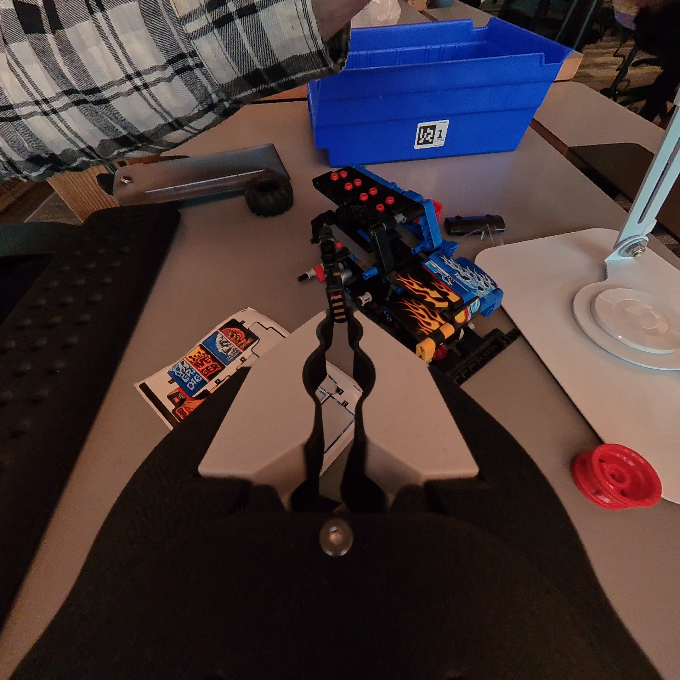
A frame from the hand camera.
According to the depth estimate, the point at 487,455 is 6.8 centimeters from the camera.
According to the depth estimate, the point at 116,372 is 22.1 centimeters from the camera.
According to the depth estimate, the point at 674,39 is 113.5 centimeters from the camera.
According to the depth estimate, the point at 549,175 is 36.2 centimeters from the camera.
